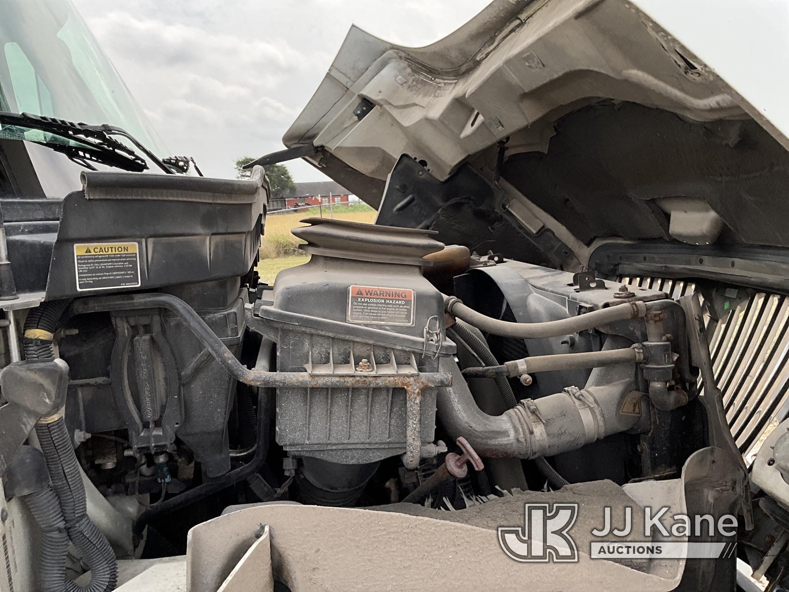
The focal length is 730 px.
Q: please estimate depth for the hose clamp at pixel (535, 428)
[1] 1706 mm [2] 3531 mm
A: 1
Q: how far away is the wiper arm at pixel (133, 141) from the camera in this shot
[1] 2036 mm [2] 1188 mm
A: 1
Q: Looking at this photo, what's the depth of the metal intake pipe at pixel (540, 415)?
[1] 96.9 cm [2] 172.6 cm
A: 2
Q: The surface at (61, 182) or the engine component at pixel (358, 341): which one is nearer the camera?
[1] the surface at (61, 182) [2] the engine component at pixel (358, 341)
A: 2
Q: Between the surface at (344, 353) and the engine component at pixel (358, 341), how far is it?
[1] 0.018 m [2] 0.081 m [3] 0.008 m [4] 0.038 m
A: 4
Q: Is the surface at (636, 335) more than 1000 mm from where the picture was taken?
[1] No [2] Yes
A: 2
